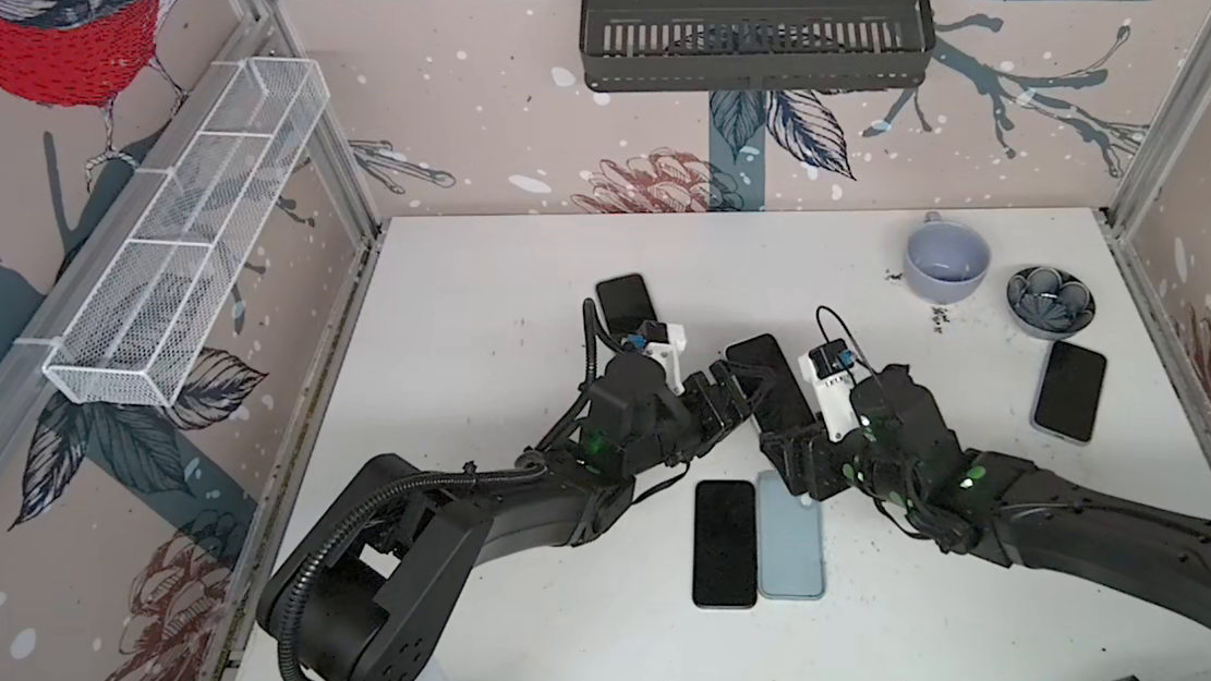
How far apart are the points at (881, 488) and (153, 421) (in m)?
0.738
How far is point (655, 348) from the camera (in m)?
0.853
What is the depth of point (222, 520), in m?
0.921
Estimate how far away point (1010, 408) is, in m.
1.024
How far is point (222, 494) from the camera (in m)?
0.924
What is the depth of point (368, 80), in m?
1.104
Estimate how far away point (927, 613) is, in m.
0.855
